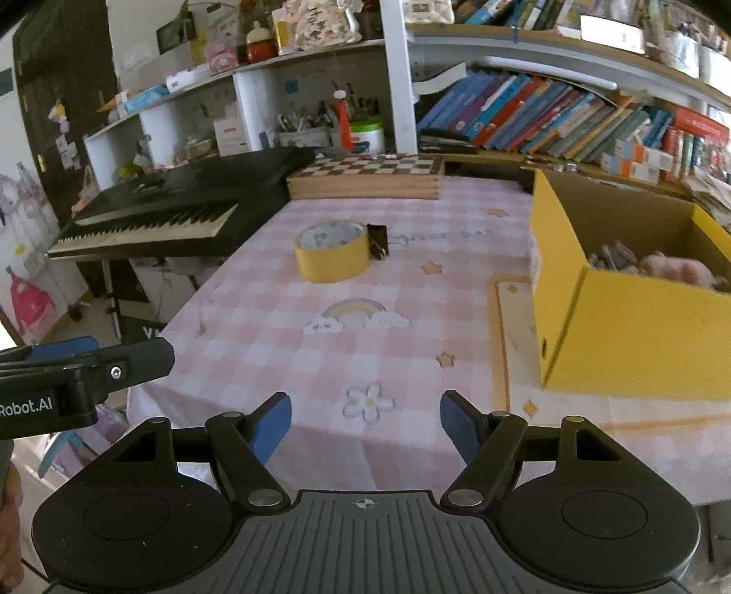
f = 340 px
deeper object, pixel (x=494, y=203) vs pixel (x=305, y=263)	pixel (x=494, y=203)
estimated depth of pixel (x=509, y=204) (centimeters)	53
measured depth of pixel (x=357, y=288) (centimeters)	38
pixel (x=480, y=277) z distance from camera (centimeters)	38
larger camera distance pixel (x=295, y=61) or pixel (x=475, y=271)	pixel (x=295, y=61)
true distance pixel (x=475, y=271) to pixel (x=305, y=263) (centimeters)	20
